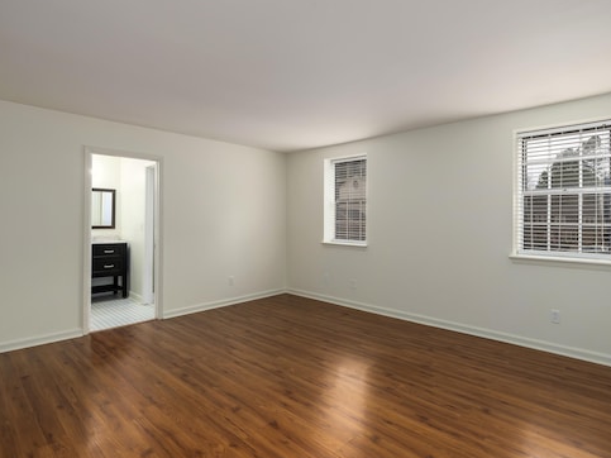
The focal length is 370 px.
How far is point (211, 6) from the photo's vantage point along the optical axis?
6.81 ft

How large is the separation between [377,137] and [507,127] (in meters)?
1.71

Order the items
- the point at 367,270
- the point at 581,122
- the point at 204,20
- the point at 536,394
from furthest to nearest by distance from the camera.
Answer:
1. the point at 367,270
2. the point at 581,122
3. the point at 536,394
4. the point at 204,20

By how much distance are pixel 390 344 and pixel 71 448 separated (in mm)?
2832

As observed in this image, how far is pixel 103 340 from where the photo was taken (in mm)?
4077

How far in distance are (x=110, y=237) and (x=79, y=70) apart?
400 centimetres

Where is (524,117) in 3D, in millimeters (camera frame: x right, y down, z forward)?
(2288, -1166, 3797)

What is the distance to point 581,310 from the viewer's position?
3.44m

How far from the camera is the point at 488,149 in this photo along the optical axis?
4050mm

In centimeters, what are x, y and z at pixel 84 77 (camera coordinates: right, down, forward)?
(-182, -125, 312)

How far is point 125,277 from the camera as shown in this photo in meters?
6.22

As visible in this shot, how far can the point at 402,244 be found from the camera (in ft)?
16.0

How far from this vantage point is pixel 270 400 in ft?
8.90

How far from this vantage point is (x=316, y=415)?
2.49m

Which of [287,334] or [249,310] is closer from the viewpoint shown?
[287,334]

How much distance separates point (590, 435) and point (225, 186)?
492cm

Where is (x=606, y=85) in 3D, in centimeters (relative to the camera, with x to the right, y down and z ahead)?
(258, -123, 309)

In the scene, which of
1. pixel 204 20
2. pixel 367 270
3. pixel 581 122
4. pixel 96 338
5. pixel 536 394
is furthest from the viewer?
pixel 367 270

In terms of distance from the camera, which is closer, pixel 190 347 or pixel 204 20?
pixel 204 20

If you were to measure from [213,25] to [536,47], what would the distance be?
6.96 ft

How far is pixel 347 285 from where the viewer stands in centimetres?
558

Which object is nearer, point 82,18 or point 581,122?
point 82,18

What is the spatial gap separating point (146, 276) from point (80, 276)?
4.68 ft
